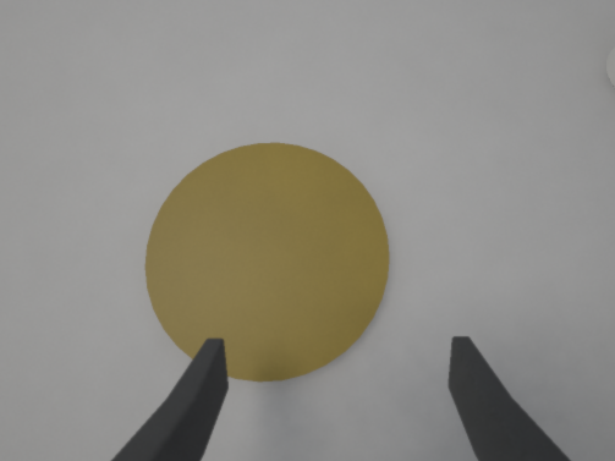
Query: Find the distance between the coaster at (268, 259) and the camera.
Result: 15.3cm
Query: Could you tell me how far apart the coaster at (268, 259) and the surface at (360, 137) really are?
Result: 6.7cm
Query: Give the depth of the surface at (544, 6) relative to the camera.
Result: 18.9cm
